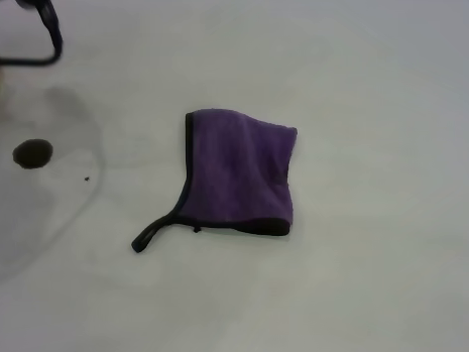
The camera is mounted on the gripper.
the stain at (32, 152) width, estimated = 4 cm.
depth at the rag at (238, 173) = 57 cm.
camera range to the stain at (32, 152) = 59 cm.
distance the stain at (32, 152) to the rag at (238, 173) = 20 cm.
